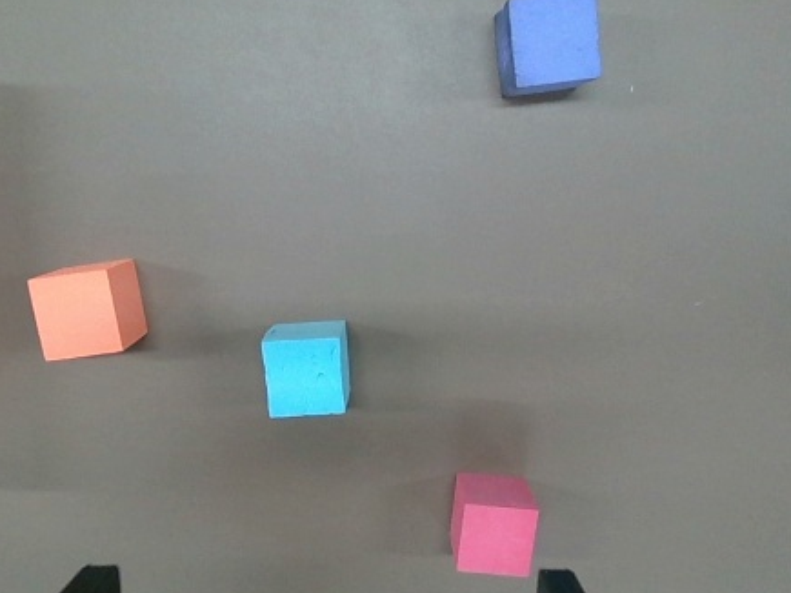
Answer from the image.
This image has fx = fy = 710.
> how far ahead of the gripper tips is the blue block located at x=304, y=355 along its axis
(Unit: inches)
14 inches.
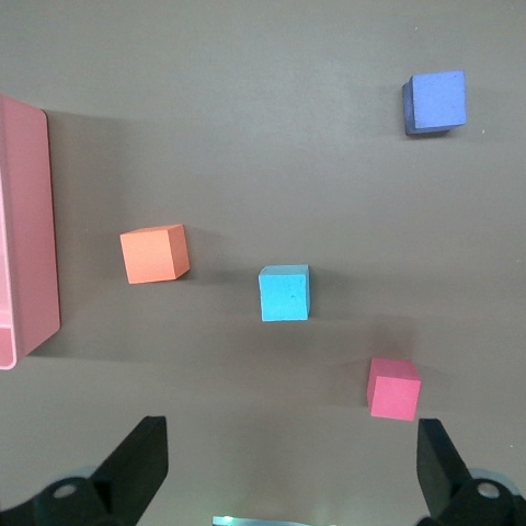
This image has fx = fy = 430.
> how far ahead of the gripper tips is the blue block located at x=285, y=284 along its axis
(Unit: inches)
14 inches.
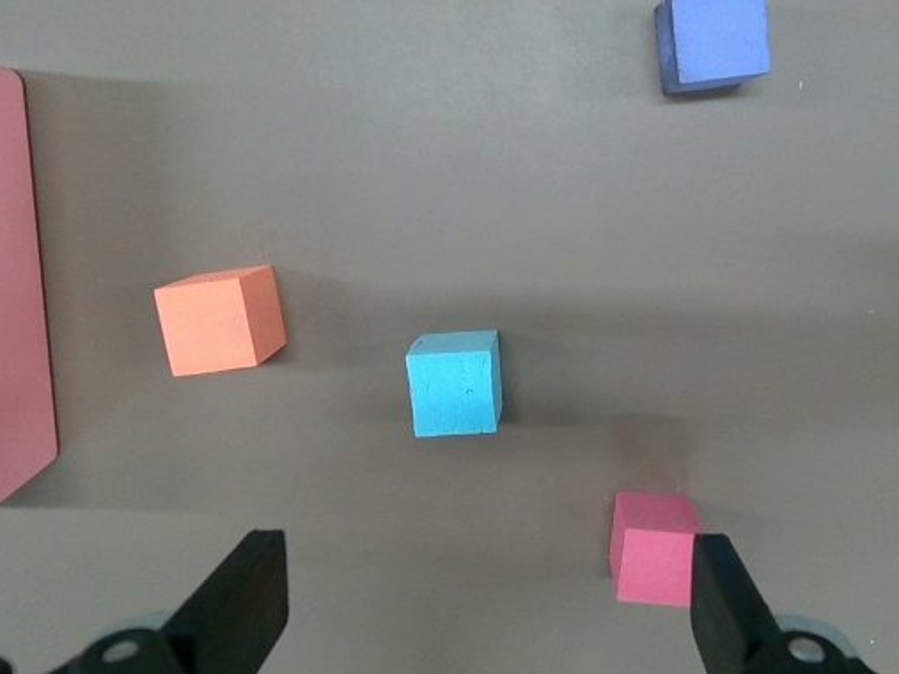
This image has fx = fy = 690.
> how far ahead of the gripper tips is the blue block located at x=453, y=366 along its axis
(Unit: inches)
12 inches.
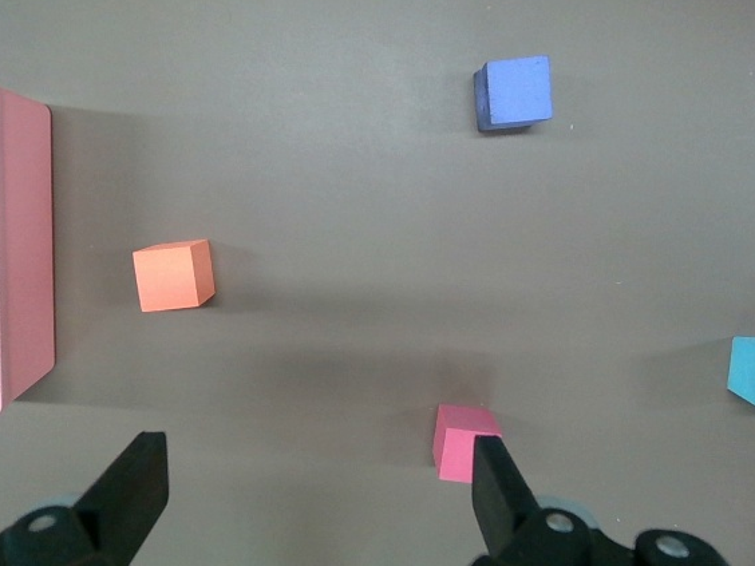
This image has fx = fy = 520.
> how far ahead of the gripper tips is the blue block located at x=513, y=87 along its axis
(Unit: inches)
13 inches.
